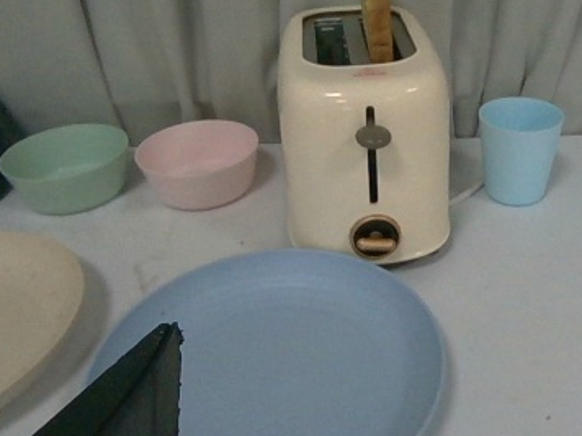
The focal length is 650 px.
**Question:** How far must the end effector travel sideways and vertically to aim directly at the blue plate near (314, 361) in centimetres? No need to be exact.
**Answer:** left 5, down 26

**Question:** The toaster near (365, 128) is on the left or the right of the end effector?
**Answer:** left

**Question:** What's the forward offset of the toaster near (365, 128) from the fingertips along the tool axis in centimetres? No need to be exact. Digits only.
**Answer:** 34

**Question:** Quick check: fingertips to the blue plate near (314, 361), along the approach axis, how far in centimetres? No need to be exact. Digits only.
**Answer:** 25

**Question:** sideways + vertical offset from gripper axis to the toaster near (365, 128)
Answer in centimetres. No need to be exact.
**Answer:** left 1, down 13

